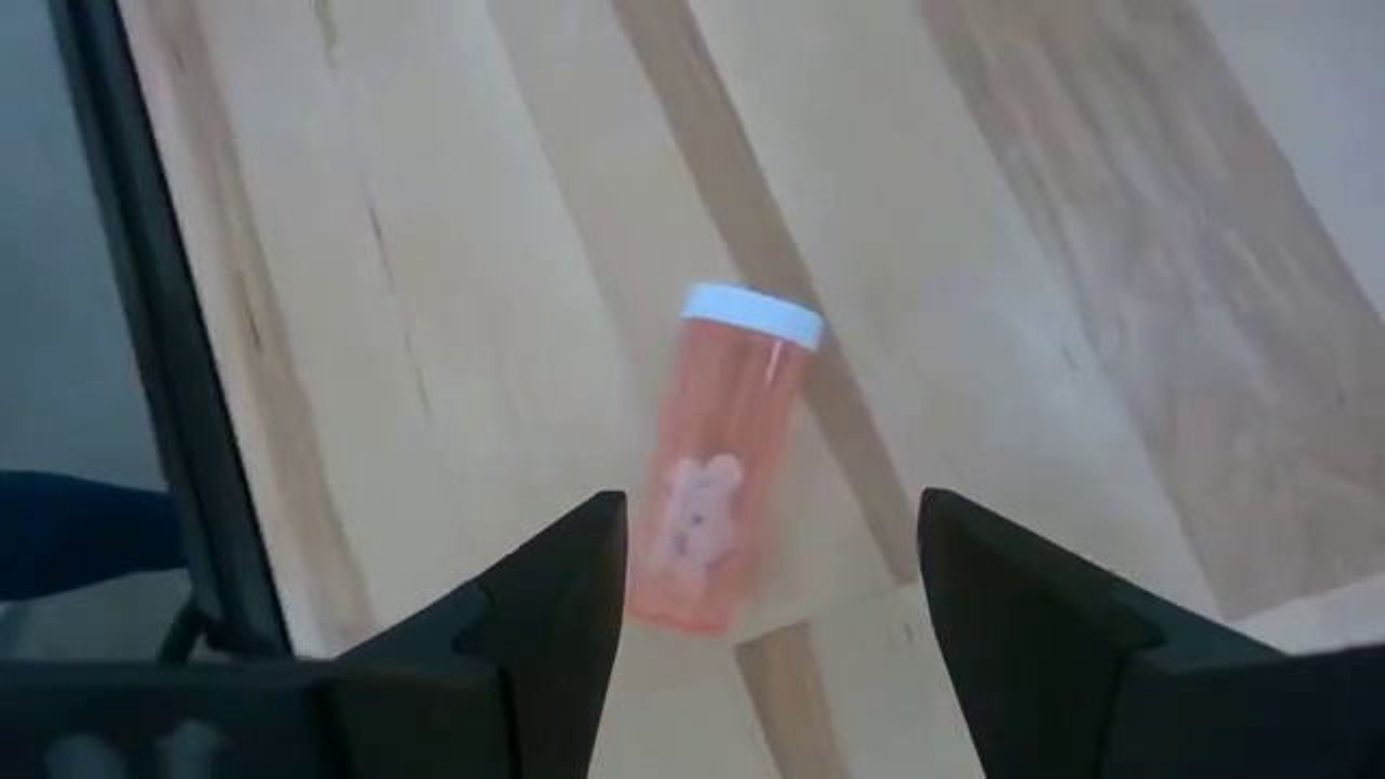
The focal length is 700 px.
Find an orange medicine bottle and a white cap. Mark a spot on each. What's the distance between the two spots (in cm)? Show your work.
Orange medicine bottle: pixel (721, 470), depth ~ 14.6 cm
White cap: pixel (754, 319), depth ~ 14.2 cm
Gap across the image ~ 3.2 cm
Depth gap = 14.6 - 14.2 = 0.4 cm
Distance = sqrt(gap across the image**2 + depth gap**2) = sqrt(3.2**2 + 0.4**2) = 3.2 cm
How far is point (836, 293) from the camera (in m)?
0.146
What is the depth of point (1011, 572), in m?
0.074
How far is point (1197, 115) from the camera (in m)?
0.135
